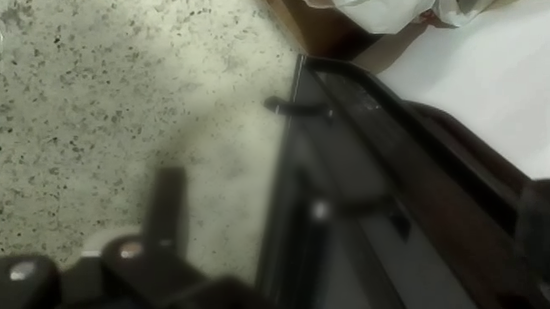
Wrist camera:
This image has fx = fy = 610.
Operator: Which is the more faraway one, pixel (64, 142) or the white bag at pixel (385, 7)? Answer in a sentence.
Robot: The white bag at pixel (385, 7) is further.
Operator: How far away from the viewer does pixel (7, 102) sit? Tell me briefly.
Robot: 36.7 centimeters from the camera.
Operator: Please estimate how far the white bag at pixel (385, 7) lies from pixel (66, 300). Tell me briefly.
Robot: 76.7 centimeters
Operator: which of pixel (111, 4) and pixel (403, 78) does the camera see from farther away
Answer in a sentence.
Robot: It's pixel (403, 78).
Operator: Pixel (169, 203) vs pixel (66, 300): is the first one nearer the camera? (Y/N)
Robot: N.
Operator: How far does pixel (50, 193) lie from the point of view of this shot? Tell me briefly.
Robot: Estimated at 39.2 centimeters.
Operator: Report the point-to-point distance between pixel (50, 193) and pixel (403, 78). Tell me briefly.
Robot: About 70.3 centimeters, straight-line.
